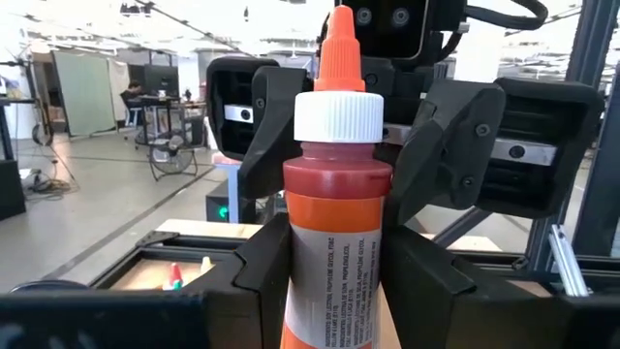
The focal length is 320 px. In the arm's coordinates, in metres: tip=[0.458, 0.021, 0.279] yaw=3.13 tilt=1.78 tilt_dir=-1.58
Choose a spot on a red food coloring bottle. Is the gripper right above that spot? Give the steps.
Red food coloring bottle: pixel (337, 194)
Spot straight below the gripper: (341, 231)
Error right in the image ≈ -0.004 m
Error up in the image ≈ -0.020 m (as if seen from straight overhead; perspective puts the point's pixel above the landing spot)
Image right, in the arm's axes = (cos(yaw), sin(yaw)) = (cos(3.13), sin(3.13)) = (-1.000, 0.012)
Image up, in the arm's axes = (-sin(yaw), cos(yaw)) = (-0.012, -1.000)
Move = error right * image right + error up * image up = -0.004 * (-1.000, 0.012) + (-0.020) * (-0.012, -1.000) = (0.004, 0.020) m
Goal = tip + move = (0.458, 0.021) + (0.004, 0.020) = (0.462, 0.041) m
Length of the move = sqrt(0.004^2 + 0.020^2) = 0.02040 m
Lined up (within 0.02 m)? 0.02040 >= 0.02, so no
